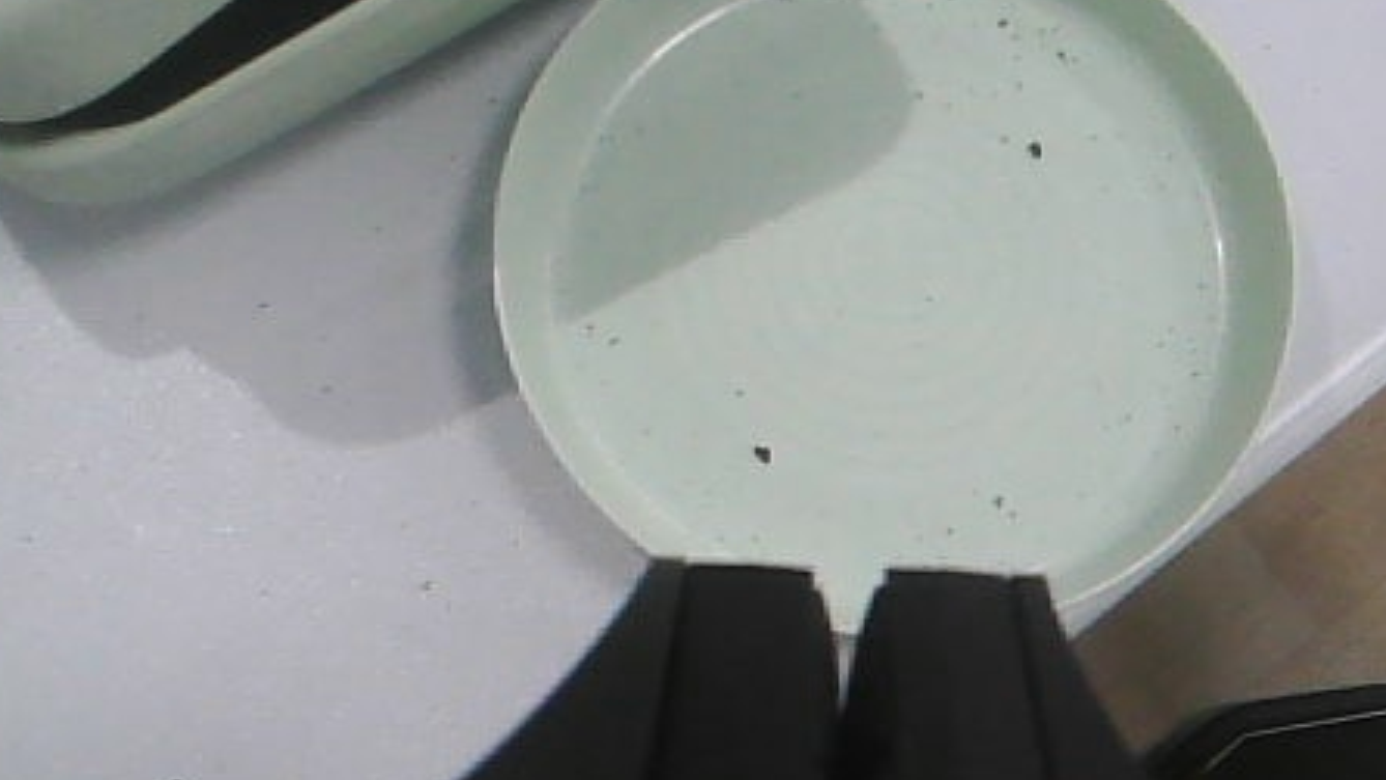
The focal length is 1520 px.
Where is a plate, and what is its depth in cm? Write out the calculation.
Position in the image: (893, 231)
Edge pixels: (495, 264), (1291, 264)
Span in the image = 1291 - 495 = 796 px
True span: about 18.3 cm
Distance = focal length * true span / span in the image = 1520 * 18.3 / 796 = 34.9 cm
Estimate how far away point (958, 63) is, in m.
0.383
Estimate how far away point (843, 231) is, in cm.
36.6
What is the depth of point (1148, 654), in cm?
113.8
